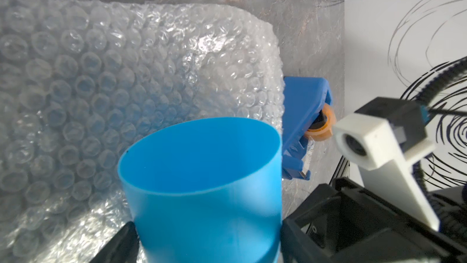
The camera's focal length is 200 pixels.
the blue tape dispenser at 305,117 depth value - 9 inches
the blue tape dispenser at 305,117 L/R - right
